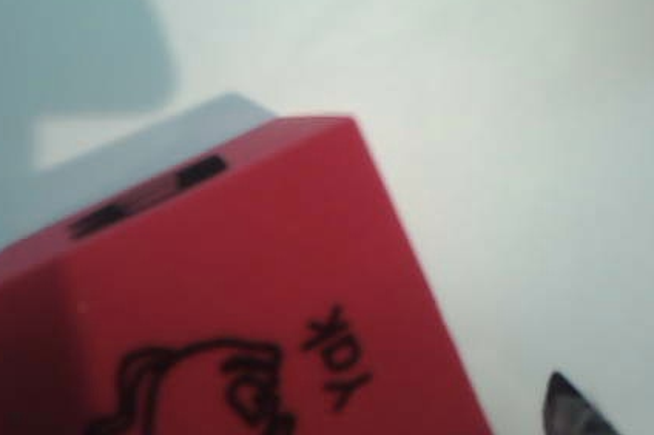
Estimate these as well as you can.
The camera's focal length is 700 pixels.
Q: Find the gripper displacement, left-right and up-down in the camera view, that aligns it with the red block.
A: 0.5 cm left and 2.3 cm up.
